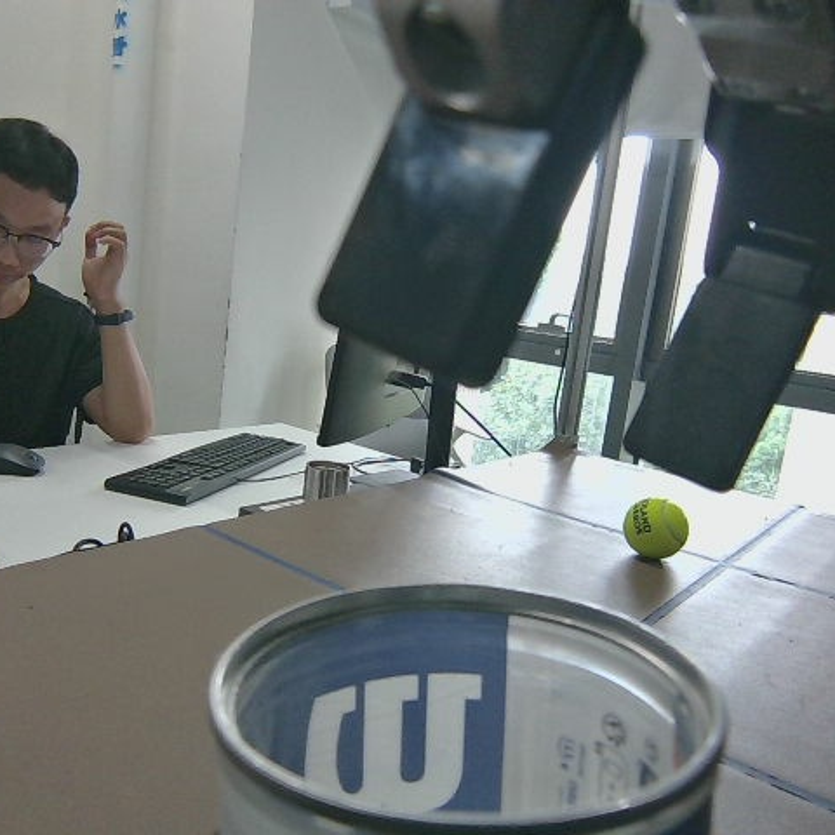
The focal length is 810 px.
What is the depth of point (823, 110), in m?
0.148
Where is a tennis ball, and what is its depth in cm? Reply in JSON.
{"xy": [656, 526], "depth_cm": 84.7}
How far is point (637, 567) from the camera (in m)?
0.834
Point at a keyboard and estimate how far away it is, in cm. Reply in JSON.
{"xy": [188, 477], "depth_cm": 128.4}
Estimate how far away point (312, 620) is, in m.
0.205
